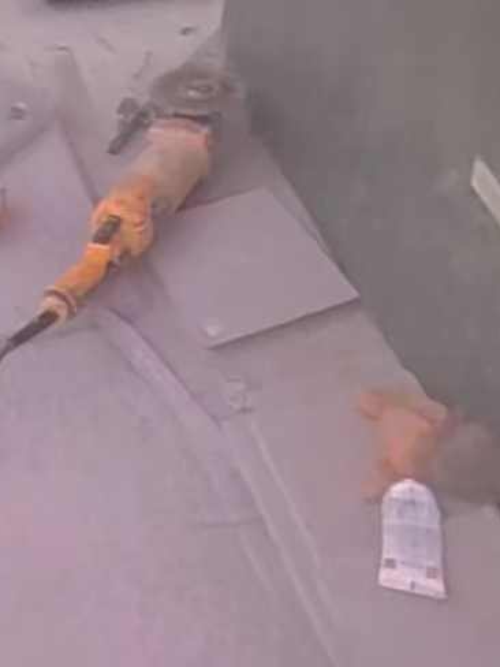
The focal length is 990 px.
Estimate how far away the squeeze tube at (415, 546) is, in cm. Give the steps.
Opposite edges: (412, 479), (412, 594)
Real span ≈ 8.1 cm
Apparent span = 594 - 479 = 115 px
Distance = focal length * real span / apparent span = 990 * 8.1 / 115 = 69.7 cm
